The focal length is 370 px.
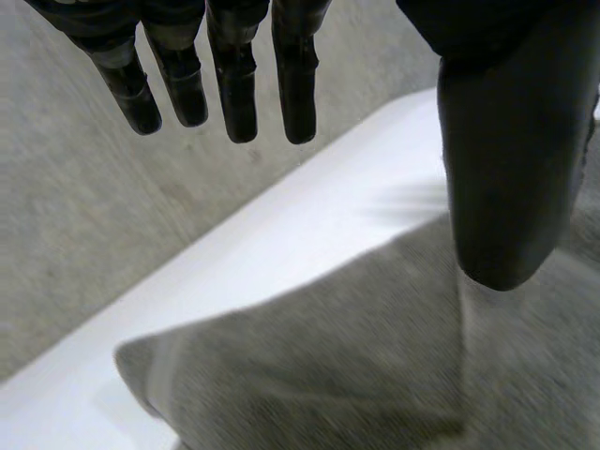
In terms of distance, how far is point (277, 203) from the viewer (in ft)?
2.203

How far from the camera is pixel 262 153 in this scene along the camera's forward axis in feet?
2.566

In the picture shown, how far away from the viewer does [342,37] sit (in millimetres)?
874

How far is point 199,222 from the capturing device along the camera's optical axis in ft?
2.346

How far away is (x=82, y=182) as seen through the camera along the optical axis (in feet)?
1.969

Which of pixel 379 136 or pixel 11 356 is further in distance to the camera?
pixel 379 136

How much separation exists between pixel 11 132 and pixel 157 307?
0.345 meters

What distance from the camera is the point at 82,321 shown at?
0.610 m

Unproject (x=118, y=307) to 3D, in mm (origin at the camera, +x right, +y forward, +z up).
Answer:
(-300, 601, -130)

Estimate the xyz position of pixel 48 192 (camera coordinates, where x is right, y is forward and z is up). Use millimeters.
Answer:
(-398, 574, 56)

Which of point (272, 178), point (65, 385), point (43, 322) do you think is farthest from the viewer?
point (272, 178)

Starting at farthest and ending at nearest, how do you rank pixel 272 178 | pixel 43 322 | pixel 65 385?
pixel 272 178 > pixel 43 322 > pixel 65 385

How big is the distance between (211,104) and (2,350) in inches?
20.96

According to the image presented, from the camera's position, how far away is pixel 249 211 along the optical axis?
28.16 inches

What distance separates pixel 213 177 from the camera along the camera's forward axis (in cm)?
72.5

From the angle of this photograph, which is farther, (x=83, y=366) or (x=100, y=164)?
(x=100, y=164)

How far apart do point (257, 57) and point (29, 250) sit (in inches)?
21.43

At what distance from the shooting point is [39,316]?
1.899ft

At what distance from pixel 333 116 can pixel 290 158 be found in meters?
0.162

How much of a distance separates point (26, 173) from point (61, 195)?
2.14 inches

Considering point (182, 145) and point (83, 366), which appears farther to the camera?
point (182, 145)

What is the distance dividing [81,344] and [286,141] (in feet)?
1.774

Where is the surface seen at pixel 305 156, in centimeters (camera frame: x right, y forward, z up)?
(1.0, 84.0, 16.4)
